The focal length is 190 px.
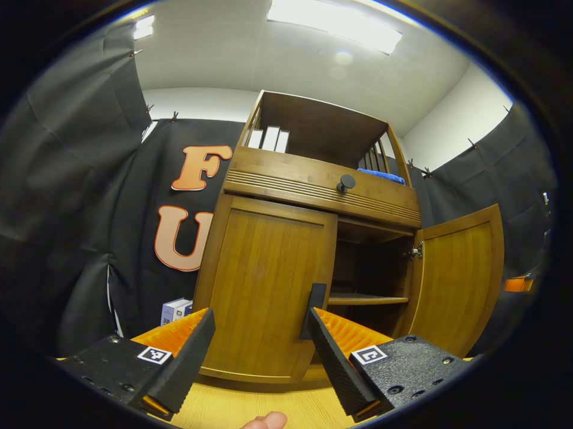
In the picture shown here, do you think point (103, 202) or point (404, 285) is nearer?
point (404, 285)

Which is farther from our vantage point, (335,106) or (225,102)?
(225,102)

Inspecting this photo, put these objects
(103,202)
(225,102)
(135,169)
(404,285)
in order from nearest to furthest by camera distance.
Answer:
(404,285)
(103,202)
(135,169)
(225,102)

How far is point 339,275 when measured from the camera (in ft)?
2.636

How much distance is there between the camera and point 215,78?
1760 mm

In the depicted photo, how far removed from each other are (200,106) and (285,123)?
1.572m

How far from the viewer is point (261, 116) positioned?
2.731ft

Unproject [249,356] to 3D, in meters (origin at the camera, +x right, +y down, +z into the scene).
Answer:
(-0.070, 0.365, 0.315)

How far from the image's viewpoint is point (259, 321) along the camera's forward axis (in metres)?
0.344

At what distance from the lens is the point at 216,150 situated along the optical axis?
0.950 m

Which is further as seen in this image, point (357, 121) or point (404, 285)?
point (357, 121)

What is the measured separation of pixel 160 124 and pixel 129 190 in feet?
2.029

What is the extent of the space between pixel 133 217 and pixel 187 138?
24.40 inches

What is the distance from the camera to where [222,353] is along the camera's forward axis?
0.303 m

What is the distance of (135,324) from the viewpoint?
62.5 cm

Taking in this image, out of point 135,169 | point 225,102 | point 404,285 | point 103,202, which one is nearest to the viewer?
point 404,285

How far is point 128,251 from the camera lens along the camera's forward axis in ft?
2.273

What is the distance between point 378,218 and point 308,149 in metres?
0.708

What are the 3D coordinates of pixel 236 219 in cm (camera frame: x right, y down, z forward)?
(-10.9, 1.3, 40.8)

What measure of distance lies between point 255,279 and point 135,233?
78.1cm

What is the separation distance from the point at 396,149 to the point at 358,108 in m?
2.003

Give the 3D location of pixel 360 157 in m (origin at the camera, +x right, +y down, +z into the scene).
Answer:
(0.434, -0.372, 0.999)

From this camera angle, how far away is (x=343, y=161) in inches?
40.51
